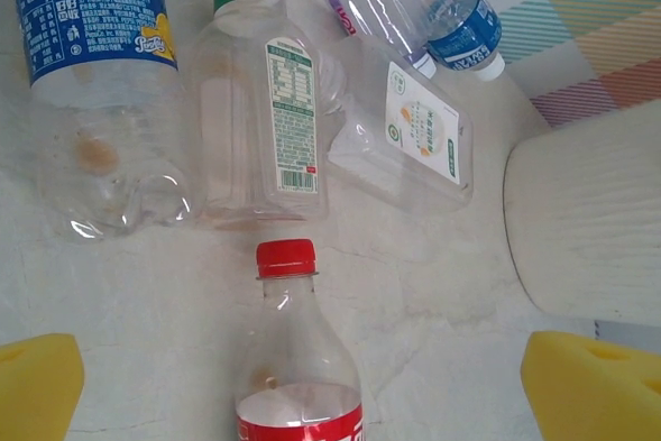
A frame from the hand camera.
To drag a selection box from the center of the red-capped bottle at pixel (297, 385) to the center of the red cap at pixel (290, 256) in top-origin pixel coordinates, would the y displacement be negative or positive?
Answer: negative
If each object's y is its pixel distance from the top edge of the image, which is nearer zero, the red cap at pixel (290, 256) or the red-capped bottle at pixel (297, 385)?
Answer: the red cap
